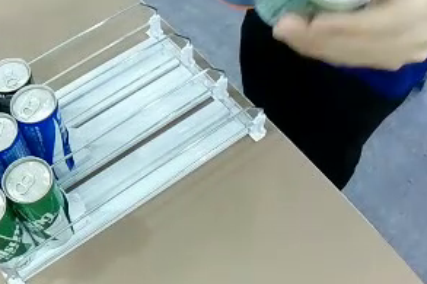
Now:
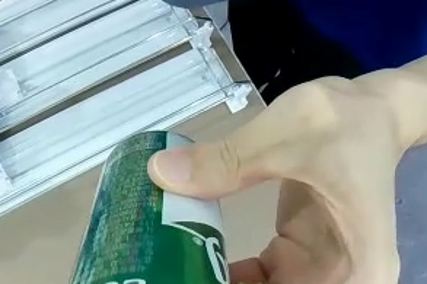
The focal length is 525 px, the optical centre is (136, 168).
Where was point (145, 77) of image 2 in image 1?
[182, 126]
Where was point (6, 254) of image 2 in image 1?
[91, 273]
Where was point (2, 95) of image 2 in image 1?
[74, 150]
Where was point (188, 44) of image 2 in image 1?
[211, 98]
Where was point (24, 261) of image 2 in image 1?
[106, 276]
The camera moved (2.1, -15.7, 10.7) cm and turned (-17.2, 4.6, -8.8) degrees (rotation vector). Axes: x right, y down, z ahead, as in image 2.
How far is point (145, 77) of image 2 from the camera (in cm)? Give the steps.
Same point in image 1: (182, 126)
Lens distortion: small
With the camera's turn undone = (182, 126) rotated by (17.2, -4.6, 8.8) degrees = (160, -36)
Shift in y = -36 − 77 = -113 px
Pixels from centre = -36 − 168 = -204 px
Depth = (focal length × move down − pixels from centre × move ahead) / shift = (525 × (-15.7) − (-204) × 10.7) / (-113) = (-8242.5 − (-2182.8)) / (-113) = -6059.7 / (-113) = 53.6 cm
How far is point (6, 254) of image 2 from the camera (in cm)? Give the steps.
Same point in image 1: (91, 273)
Lens distortion: small
With the camera's turn undone = (91, 273) rotated by (17.2, -4.6, 8.8) degrees = (45, 103)
Shift in y = 103 − 254 = -151 px
Pixels from centre = 103 − 168 = -65 px
Depth = (focal length × move down − pixels from centre × move ahead) / shift = (525 × (-15.7) − (-65) × 10.7) / (-151) = (-8242.5 − (-695.5)) / (-151) = -7547 / (-151) = 50.0 cm
